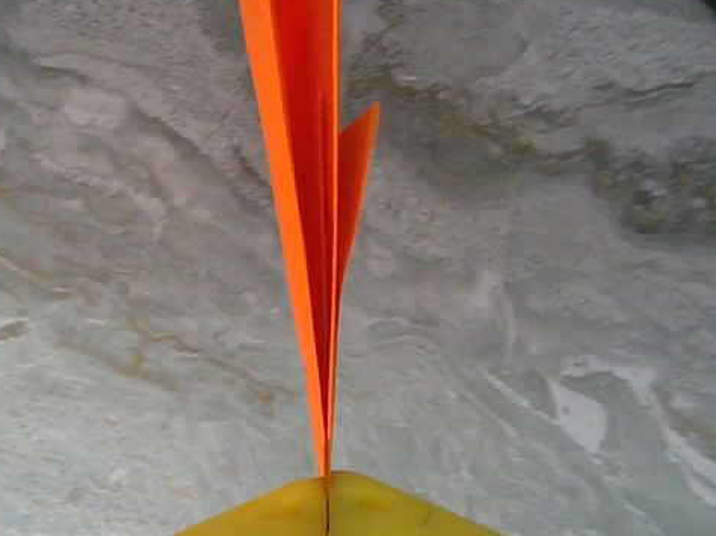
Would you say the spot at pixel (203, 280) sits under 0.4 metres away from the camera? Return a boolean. true
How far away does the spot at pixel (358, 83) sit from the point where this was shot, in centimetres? 24.2 centimetres from the camera.
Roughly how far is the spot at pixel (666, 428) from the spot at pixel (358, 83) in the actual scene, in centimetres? Just about 20.1 centimetres.
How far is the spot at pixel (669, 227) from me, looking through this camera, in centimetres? Close to 27.0 centimetres.
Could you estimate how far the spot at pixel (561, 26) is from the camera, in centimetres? 26.2 centimetres.
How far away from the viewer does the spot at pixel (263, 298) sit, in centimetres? Looks like 23.0 centimetres.
